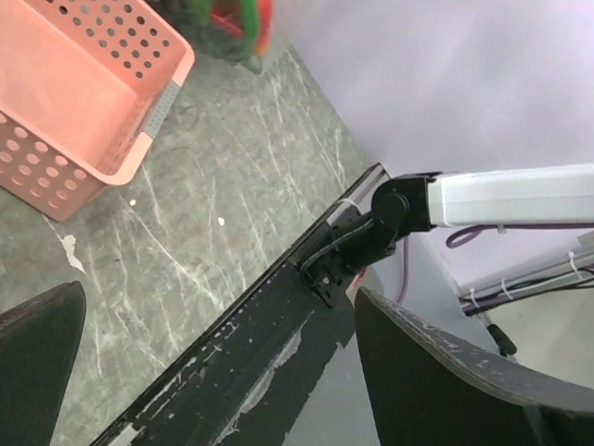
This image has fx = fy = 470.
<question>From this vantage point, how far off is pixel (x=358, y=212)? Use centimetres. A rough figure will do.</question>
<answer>72 centimetres</answer>
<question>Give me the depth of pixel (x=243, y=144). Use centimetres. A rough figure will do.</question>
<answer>59 centimetres</answer>
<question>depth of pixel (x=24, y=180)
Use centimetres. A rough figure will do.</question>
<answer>32 centimetres</answer>
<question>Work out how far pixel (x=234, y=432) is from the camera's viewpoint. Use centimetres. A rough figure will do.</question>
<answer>39 centimetres</answer>
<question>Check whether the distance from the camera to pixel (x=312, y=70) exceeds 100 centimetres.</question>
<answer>no</answer>
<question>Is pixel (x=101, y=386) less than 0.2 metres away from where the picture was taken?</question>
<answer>no</answer>
